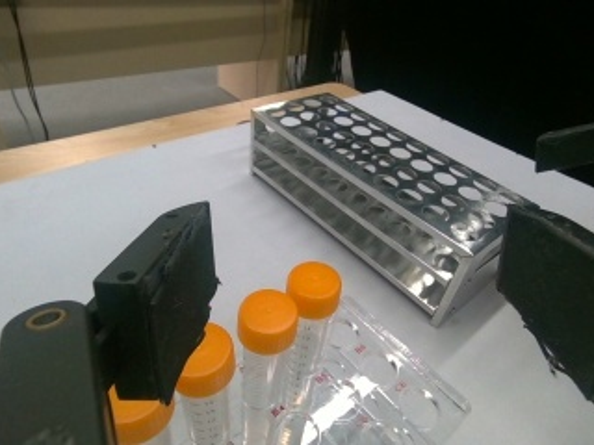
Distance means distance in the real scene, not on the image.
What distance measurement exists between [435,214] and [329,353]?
0.455 ft

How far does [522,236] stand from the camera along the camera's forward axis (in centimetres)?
8.9

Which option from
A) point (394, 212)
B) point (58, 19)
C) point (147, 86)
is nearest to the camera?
point (394, 212)

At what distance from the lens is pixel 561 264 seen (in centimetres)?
7.7

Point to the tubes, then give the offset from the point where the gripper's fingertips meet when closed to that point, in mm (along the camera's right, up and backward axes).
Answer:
[266,356], offset (-25, -44, -27)

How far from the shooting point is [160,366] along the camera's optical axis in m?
0.068

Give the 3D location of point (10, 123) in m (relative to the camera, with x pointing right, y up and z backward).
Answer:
(-1.024, 0.355, -1.480)

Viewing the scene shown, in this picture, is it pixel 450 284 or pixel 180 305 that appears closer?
pixel 180 305

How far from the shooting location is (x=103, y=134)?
50.1 cm

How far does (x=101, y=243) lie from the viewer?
12.99 inches

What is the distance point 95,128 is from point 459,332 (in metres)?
1.919

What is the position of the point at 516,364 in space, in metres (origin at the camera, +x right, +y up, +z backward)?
(0.153, -0.099, -0.271)

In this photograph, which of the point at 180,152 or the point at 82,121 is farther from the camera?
the point at 82,121

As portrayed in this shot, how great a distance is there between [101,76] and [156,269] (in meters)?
1.659

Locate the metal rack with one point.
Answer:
[387,199]

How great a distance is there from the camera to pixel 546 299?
0.268ft

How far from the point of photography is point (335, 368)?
0.181 metres

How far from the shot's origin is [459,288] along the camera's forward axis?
268mm

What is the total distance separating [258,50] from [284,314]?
1797 millimetres
